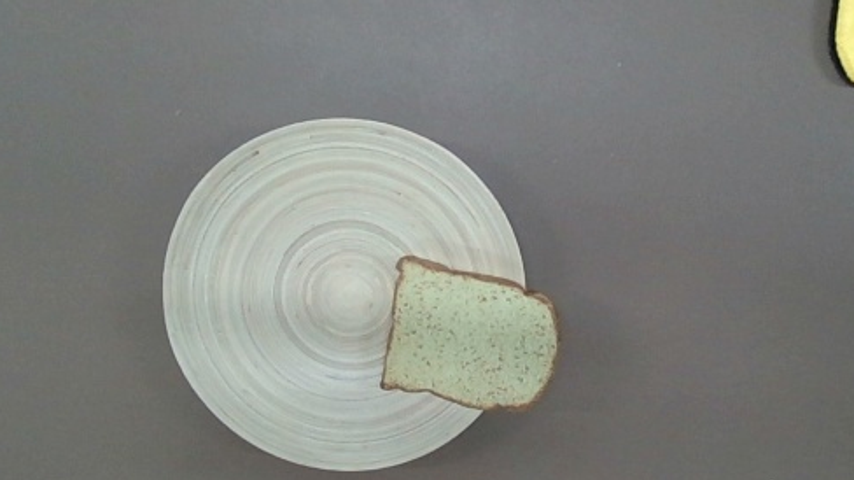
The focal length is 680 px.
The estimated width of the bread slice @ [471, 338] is 5.4 inches.
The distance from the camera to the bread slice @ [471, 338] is 21.9 inches.
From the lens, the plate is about 22.6 inches away.
